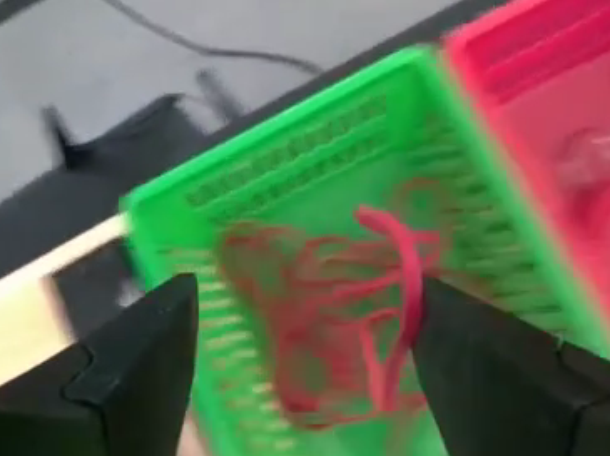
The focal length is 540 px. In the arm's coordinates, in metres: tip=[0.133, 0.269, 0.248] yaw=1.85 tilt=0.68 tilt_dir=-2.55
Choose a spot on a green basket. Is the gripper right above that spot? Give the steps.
Green basket: pixel (388, 129)
Going straight down, the gripper lands at: (352, 336)
Error right in the picture ≈ 0.019 m
Error up in the picture ≈ 0.075 m
Picture right, in the arm's axes = (cos(yaw), sin(yaw)) = (cos(1.85), sin(1.85)) = (-0.276, 0.961)
Picture up, in the arm's axes = (-sin(yaw), cos(yaw)) = (-0.961, -0.276)
Move = error right × picture right + error up × picture up = 0.019 × (-0.276, 0.961) + 0.075 × (-0.961, -0.276) = (-0.077, -0.002) m
Target = tip + move = (0.133, 0.269) + (-0.077, -0.002) = (0.056, 0.267) m
Length of the move = √((-0.077)² + (-0.002)²) = 0.077 m
Lined up (within 0.02 m)? 0.077 ≥ 0.02, so no
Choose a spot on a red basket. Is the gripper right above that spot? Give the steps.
Red basket: pixel (589, 52)
Going straight down, the gripper lands at: (352, 336)
Error right in the picture ≈ 0.096 m
Error up in the picture ≈ 0.103 m
Picture right, in the arm's axes = (cos(yaw), sin(yaw)) = (cos(1.85), sin(1.85)) = (-0.276, 0.961)
Picture up, in the arm's axes = (-sin(yaw), cos(yaw)) = (-0.961, -0.276)
Move = error right × picture right + error up × picture up = 0.096 × (-0.276, 0.961) + 0.103 × (-0.961, -0.276) = (-0.125, 0.064) m
Target = tip + move = (0.133, 0.269) + (-0.125, 0.064) = (0.008, 0.333) m
Length of the move = √((-0.125)² + 0.064²) = 0.140 m
Lined up (within 0.02 m)? 0.140 ≥ 0.02, so no
